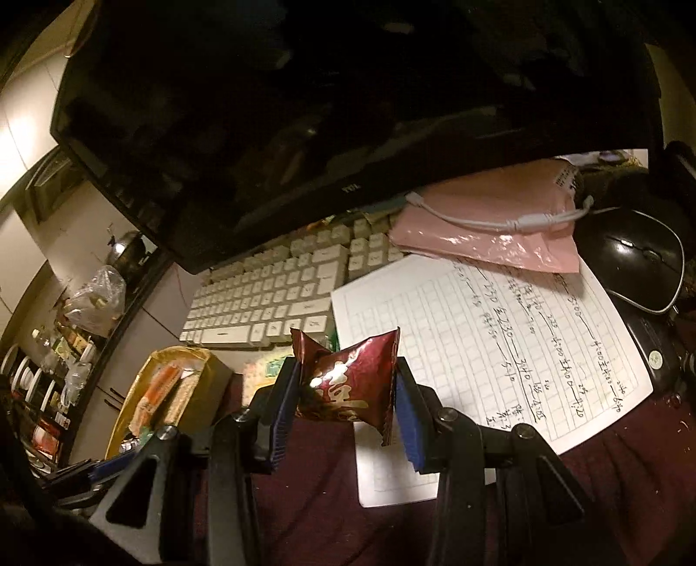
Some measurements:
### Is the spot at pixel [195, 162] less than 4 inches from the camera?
No.

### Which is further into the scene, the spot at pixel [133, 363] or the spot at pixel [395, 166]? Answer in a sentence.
The spot at pixel [133, 363] is further.

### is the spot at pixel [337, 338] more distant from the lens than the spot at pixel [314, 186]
No.

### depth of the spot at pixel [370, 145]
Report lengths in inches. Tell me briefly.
8.3 inches or so.

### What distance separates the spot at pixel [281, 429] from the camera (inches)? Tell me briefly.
Somewhere near 3.1 inches.

